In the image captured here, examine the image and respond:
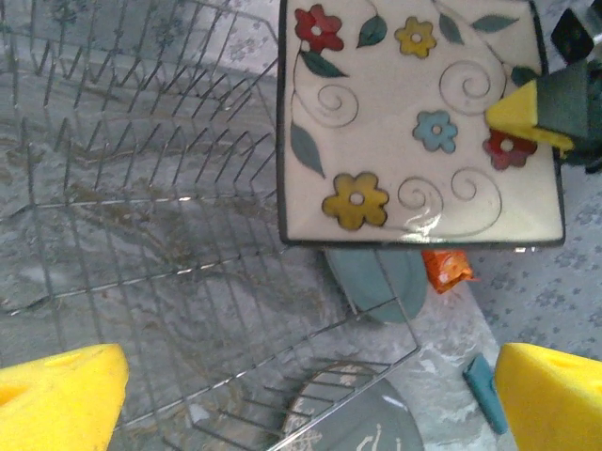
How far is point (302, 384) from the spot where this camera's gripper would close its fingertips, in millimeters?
351

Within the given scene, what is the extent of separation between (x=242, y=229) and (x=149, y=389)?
0.204m

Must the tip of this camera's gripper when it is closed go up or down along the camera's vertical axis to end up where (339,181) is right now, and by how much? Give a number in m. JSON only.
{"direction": "up", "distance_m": 0.067}

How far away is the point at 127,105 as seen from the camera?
43.6 cm

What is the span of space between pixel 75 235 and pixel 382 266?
1.316ft

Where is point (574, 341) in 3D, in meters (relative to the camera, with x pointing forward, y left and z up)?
(0.671, -0.494, -0.212)

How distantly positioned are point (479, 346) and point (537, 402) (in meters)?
0.666

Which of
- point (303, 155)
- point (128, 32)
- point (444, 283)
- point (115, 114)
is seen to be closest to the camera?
point (303, 155)

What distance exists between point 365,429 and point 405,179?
31.2cm

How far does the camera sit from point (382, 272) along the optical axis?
57.4 centimetres

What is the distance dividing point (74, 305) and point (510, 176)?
372mm

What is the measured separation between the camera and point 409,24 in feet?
0.972

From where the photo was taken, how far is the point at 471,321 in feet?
2.232

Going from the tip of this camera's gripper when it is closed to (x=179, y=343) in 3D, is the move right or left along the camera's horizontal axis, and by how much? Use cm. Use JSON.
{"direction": "left", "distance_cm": 12.3}

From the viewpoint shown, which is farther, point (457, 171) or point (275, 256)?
point (275, 256)

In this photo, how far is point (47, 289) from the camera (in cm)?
30.8

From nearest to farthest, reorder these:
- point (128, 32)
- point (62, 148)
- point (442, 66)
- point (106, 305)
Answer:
point (442, 66) < point (106, 305) < point (62, 148) < point (128, 32)

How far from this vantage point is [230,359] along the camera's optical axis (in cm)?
37.8

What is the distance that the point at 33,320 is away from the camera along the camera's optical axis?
0.963 ft

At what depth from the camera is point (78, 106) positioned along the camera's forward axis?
0.397 m

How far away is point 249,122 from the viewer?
55.3cm

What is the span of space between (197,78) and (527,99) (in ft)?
1.389

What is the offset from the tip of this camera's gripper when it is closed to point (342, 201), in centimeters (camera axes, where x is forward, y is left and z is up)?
(16.8, -2.5, 5.2)

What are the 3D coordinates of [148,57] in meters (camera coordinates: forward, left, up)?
(0.484, 0.208, 0.223)

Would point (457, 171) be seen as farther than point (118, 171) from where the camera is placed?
No

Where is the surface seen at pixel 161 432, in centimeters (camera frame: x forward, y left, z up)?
(31.0, 12.3, -17.6)
